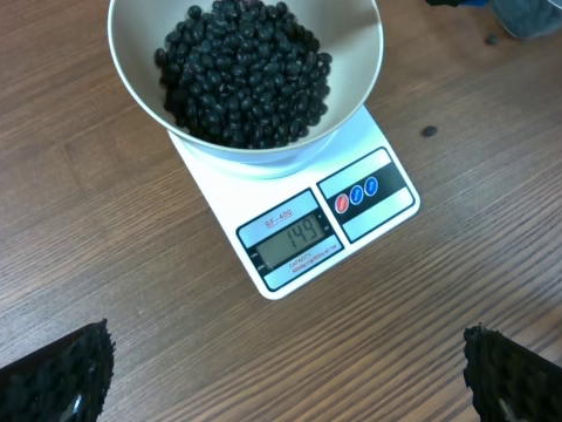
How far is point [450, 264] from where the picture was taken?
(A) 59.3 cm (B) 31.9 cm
B
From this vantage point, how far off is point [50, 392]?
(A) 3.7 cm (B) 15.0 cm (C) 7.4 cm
C
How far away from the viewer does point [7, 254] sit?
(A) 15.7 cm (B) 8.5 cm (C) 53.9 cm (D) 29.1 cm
D
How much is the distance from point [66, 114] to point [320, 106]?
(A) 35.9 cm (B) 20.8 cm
B
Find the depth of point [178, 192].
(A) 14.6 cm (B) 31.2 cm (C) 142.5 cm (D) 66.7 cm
B
